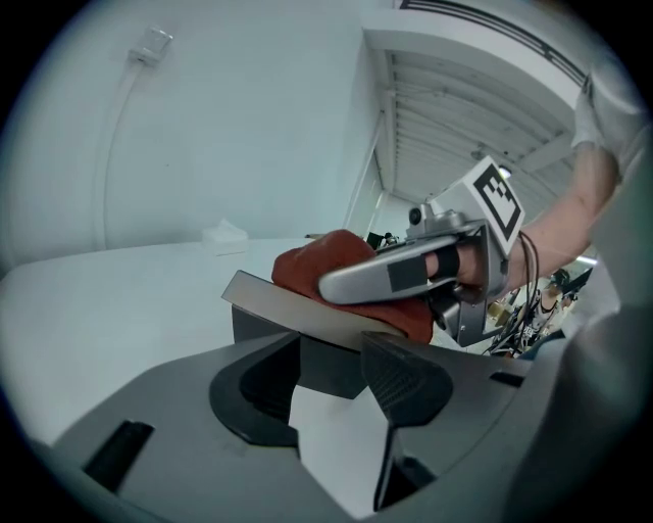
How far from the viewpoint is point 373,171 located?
121.61 inches

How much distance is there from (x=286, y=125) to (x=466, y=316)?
0.853 meters

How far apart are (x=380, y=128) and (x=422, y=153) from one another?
4.849 feet

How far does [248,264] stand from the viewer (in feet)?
1.203

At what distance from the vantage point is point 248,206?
0.589m

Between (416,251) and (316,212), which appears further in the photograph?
(316,212)

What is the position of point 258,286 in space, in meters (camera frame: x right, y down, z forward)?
(-0.053, 0.021, 0.111)

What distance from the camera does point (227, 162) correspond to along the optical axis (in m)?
0.419

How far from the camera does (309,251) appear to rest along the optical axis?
0.126 m

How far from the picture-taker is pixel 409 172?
341.8 cm

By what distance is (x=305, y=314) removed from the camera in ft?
0.364

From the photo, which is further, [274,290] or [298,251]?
[298,251]

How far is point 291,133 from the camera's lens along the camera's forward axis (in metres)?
0.604

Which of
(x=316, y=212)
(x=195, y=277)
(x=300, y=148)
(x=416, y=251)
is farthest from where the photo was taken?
(x=316, y=212)

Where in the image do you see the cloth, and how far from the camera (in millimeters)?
(317, 264), 120 millimeters

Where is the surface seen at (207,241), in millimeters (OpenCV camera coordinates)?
(-314, -47, 339)

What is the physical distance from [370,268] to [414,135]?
320.7cm

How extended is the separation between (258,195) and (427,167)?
380.0 centimetres
